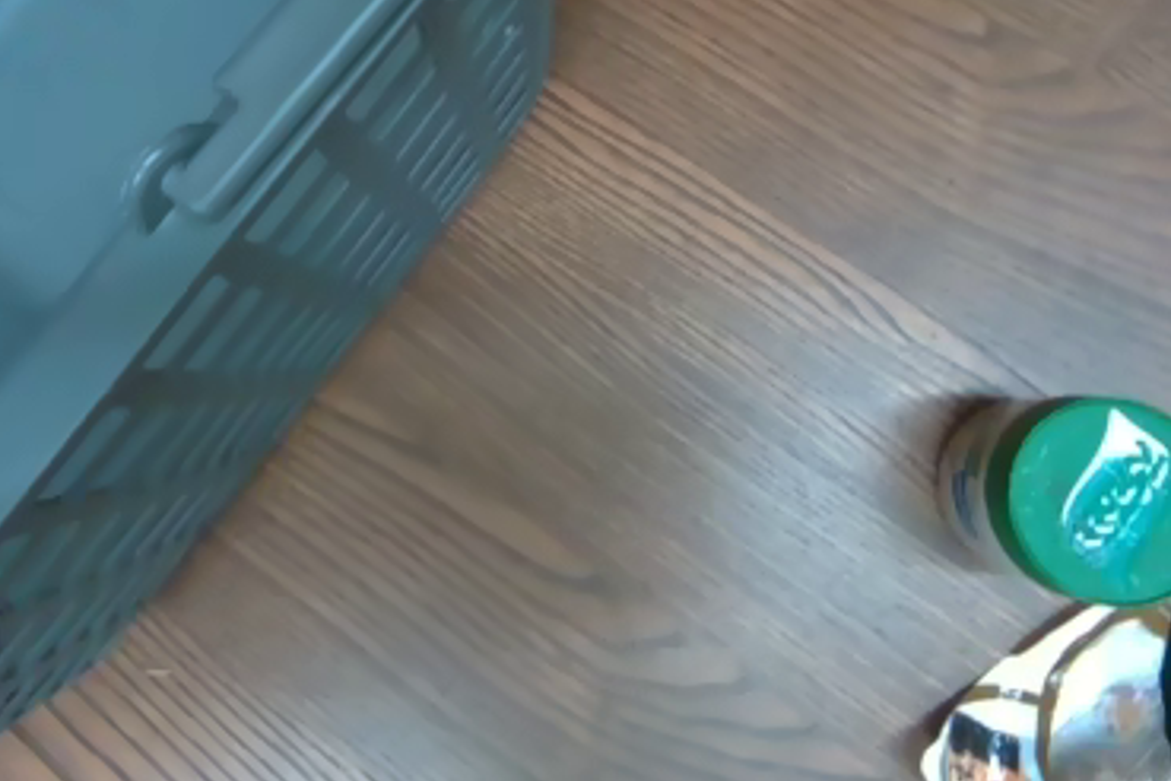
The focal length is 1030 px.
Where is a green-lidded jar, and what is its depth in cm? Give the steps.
Position in the image: (1074, 477)
Edge pixels: (1080, 398), (1080, 598)
Size in pixels = 598 - 398 = 200 px
Physical size: about 6.2 cm
Depth = focal length * physical size / size in pixels = 1030 * 6.2 / 200 = 31.9 cm
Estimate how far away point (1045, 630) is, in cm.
39.5
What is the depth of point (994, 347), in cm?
41.7
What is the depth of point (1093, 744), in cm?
37.6
